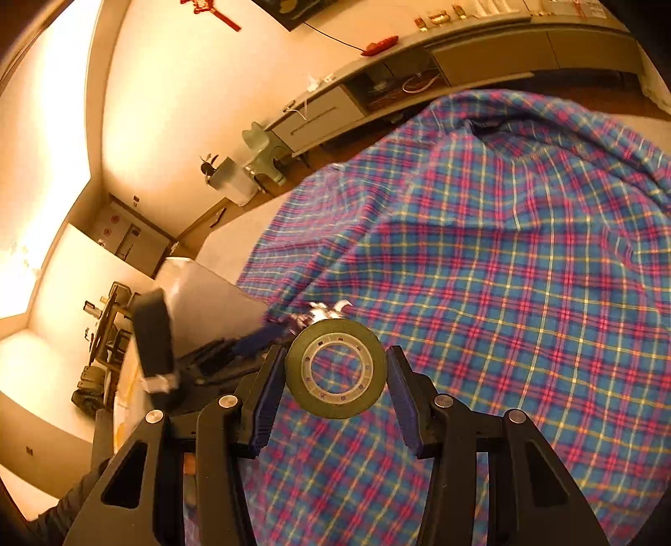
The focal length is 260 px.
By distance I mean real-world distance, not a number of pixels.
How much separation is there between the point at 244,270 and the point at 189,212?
146.85 inches

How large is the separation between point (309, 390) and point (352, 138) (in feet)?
5.68

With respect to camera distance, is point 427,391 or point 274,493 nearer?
point 427,391

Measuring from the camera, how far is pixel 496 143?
0.18 meters

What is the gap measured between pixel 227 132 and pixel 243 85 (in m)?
0.56

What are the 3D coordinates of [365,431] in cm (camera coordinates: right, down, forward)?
(2.2, 11.1, 16.8)

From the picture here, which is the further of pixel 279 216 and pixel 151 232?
pixel 151 232

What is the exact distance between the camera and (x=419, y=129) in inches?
9.40

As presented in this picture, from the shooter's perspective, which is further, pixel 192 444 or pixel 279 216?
pixel 279 216

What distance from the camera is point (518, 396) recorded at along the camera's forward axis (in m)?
0.12

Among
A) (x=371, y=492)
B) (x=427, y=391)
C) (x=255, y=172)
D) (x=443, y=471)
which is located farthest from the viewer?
(x=255, y=172)

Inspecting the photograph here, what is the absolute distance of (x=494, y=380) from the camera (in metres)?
0.13

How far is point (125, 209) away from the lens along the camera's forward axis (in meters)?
3.58

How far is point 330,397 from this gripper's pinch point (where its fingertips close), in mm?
25

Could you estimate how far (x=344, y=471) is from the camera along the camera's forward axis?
15.7cm

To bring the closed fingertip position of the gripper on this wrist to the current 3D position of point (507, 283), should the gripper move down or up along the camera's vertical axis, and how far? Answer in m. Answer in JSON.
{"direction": "up", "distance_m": 0.036}

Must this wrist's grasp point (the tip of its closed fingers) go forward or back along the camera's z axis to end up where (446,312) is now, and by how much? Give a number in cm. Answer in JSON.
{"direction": "forward", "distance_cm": 4.5}

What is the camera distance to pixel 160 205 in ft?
11.08

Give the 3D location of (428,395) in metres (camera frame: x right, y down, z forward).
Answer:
(0.033, 0.040, 0.082)

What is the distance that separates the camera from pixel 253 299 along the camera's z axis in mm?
290

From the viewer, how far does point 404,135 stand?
254 mm

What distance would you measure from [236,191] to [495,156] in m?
2.38

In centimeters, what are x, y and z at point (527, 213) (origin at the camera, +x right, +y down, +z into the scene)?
(14.9, -5.4, 15.3)

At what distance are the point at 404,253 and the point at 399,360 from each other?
0.442 feet

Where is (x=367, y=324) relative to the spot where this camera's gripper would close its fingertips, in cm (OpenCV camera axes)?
(2.5, -0.2, 8.5)

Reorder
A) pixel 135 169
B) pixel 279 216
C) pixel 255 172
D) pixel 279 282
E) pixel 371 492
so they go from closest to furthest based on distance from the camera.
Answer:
1. pixel 371 492
2. pixel 279 282
3. pixel 279 216
4. pixel 255 172
5. pixel 135 169

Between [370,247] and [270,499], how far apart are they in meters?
0.27
